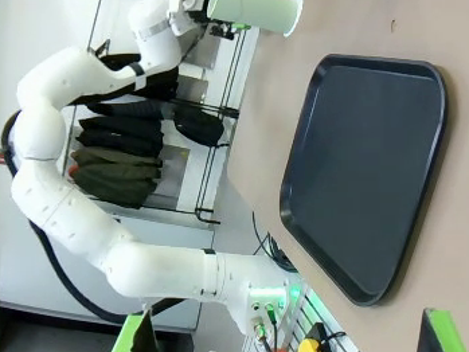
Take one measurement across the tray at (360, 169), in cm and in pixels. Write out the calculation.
Real size ≈ 26.6 cm
Opposite edges: (331, 279), (390, 59)
Apparent size = √((390 − 331)² + (279 − 59)²) = 228 px
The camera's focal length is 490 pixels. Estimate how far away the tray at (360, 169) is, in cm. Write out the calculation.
Distance from the camera = focal length × real size ÷ apparent size = 490 × 26.6 ÷ 228 = 57.2 cm
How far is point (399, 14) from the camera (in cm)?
54.8
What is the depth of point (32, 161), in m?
0.880
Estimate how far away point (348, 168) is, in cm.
60.2
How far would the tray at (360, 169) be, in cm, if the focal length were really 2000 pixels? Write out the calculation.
Distance from the camera = focal length × real size ÷ apparent size = 2000 × 26.6 ÷ 228 = 233.3 cm
